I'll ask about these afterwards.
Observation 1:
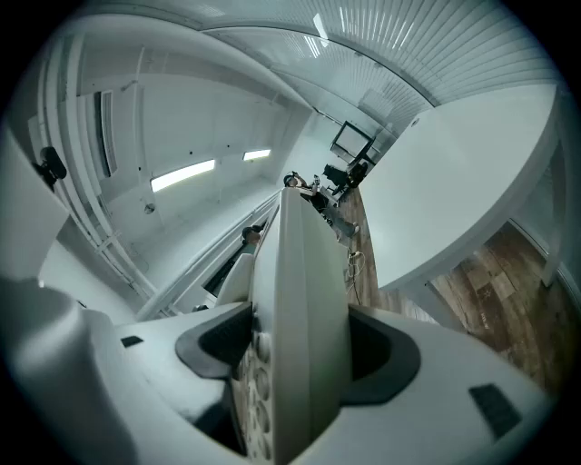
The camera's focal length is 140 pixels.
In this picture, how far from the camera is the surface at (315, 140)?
It's 3.72 m away.

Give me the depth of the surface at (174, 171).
Roughly 1.53 m from the viewpoint.

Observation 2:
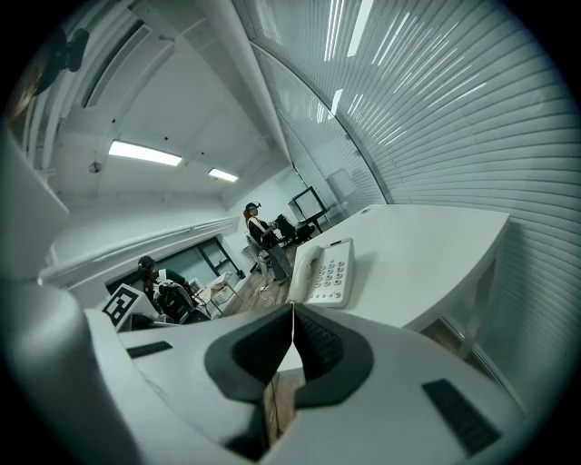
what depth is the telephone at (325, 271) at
I'd say 0.36 m.

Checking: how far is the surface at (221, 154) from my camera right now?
I'd estimate 3.10 m.

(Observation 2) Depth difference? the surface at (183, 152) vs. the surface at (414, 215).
The gap is 1.80 m.

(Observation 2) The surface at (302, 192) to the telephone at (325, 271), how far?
I get 1.92 m.

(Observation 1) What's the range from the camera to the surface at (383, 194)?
About 0.46 m from the camera.

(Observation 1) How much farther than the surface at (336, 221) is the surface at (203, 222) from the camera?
Approximately 0.49 m.

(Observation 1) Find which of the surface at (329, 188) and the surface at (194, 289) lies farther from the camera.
The surface at (329, 188) lies farther out.

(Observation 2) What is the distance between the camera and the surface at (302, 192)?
Roughly 2.12 m from the viewpoint.

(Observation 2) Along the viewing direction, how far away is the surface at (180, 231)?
Somewhere near 2.42 m.

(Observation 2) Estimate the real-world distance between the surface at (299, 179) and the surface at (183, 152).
roughly 3.30 m

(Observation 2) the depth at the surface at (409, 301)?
Roughly 0.18 m from the viewpoint.

